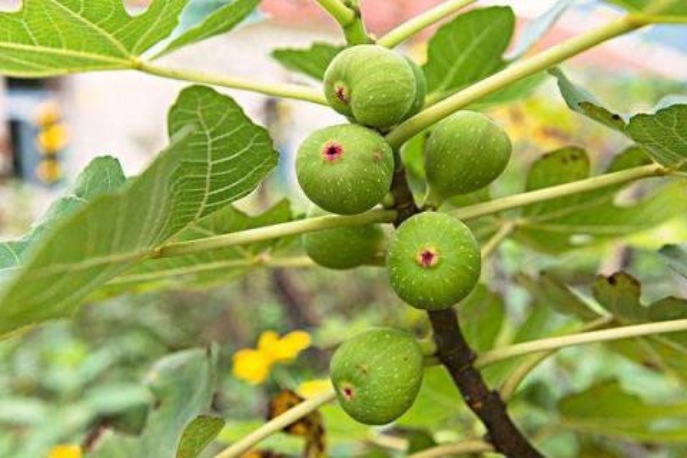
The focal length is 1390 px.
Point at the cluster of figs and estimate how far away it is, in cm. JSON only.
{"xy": [417, 239], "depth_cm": 56.8}
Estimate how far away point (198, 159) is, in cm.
57.0
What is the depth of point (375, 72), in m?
0.564
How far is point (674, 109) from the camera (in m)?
0.557
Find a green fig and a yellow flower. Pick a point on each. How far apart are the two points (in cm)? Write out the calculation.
Green fig: pixel (345, 168), depth ~ 54.9 cm
Yellow flower: pixel (268, 355), depth ~ 101.5 cm
Offset in the image plane ~ 12.9 cm
Depth offset = 101.5 - 54.9 = 46.6 cm
Distance = sqrt(offset in the image plane**2 + depth offset**2) = sqrt(12.9**2 + 46.6**2) = 48.4 cm
